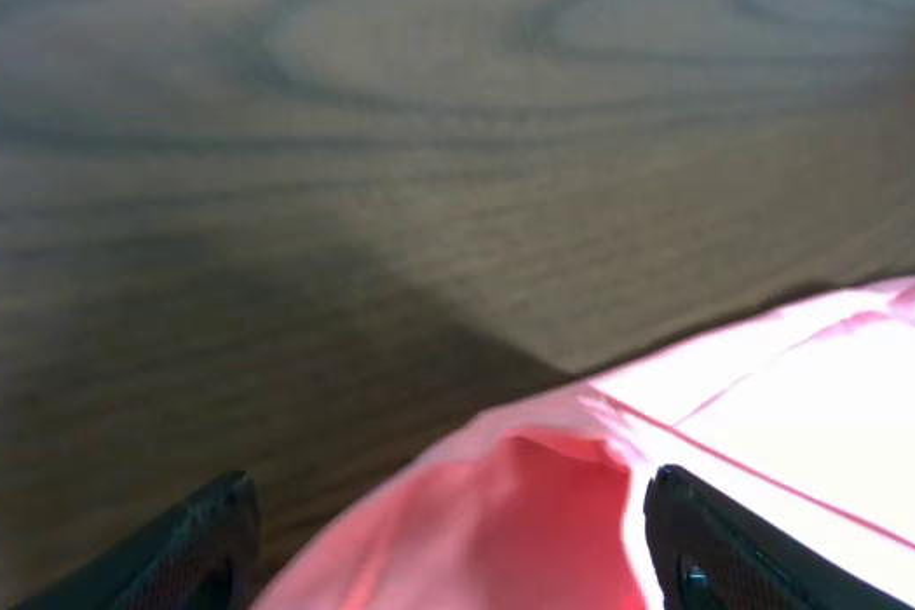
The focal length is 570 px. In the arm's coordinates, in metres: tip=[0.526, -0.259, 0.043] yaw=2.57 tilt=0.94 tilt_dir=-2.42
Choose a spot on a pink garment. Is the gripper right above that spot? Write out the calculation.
Pink garment: at (842, 391)
Going straight down, the gripper lands at: (384, 513)
Gap right in the picture ≈ 0.164 m
Gap up in the picture ≈ 0.045 m
Picture right, in the arm's axes = (cos(yaw), sin(yaw)) = (cos(2.57), sin(2.57)) = (-0.841, 0.541)
Picture up, in the arm's axes = (-sin(yaw), cos(yaw)) = (-0.541, -0.841)
Move = gap right · picture right + gap up · picture up = 0.164 · (-0.841, 0.541) + 0.045 · (-0.541, -0.841) = (-0.162, 0.051) m
Target = tip + move = (0.526, -0.259) + (-0.162, 0.051) = (0.364, -0.208) m
Length of the move = √((-0.162)² + 0.051²) = 0.170 m
Lined up (within 0.02 m)? 0.170 ≥ 0.02, so no
